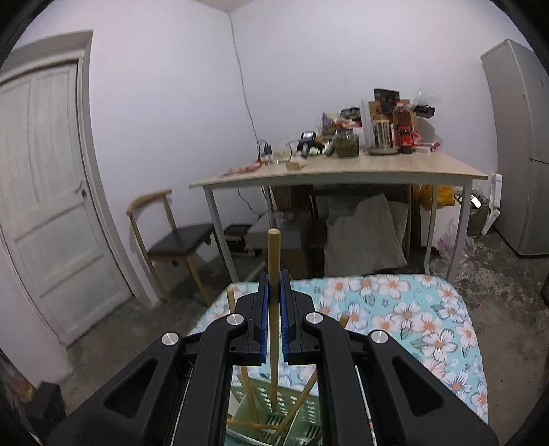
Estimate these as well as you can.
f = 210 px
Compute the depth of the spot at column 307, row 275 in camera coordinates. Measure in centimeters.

115.7 centimeters

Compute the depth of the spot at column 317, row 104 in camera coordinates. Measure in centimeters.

170.2 centimeters

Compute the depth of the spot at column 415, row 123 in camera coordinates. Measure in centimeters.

112.9 centimeters

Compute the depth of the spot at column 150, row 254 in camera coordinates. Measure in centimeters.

109.4 centimeters

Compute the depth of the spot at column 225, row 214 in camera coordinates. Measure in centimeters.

189.2 centimeters

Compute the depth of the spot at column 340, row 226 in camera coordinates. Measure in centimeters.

109.8 centimeters

